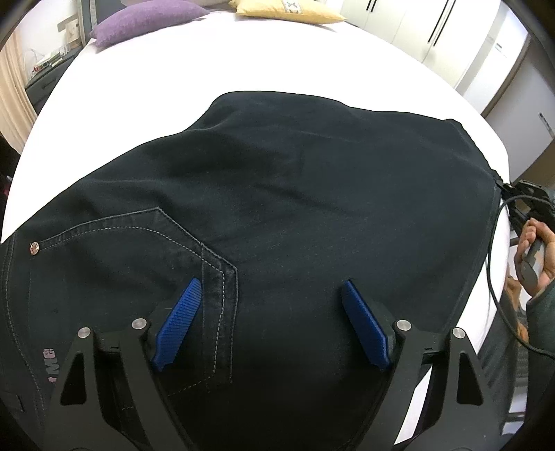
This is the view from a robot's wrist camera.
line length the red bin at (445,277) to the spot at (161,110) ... can't see any red bin
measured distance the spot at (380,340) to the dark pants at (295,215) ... 0.087 m
